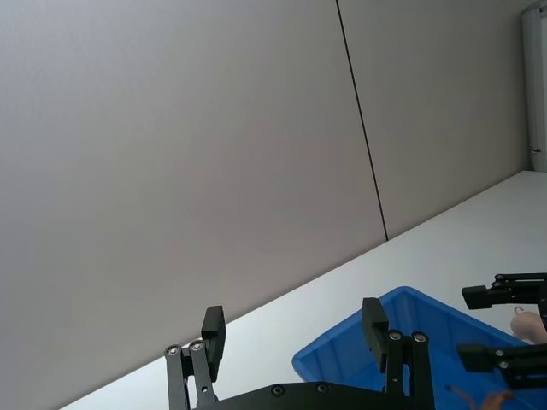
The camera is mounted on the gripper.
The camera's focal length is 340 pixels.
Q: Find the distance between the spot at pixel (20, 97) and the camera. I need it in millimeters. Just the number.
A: 418
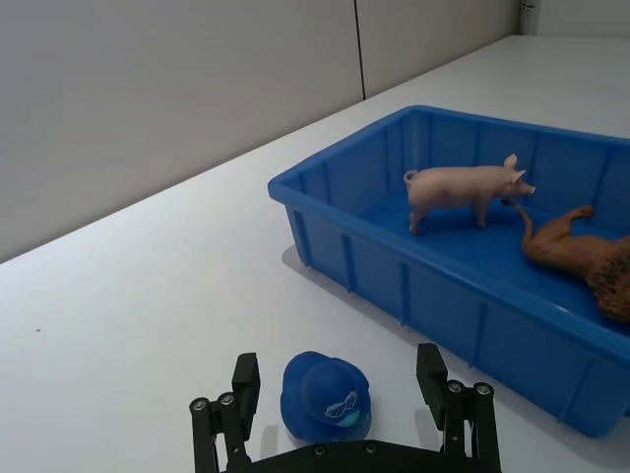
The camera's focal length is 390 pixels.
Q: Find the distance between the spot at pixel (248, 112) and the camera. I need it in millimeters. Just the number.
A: 493
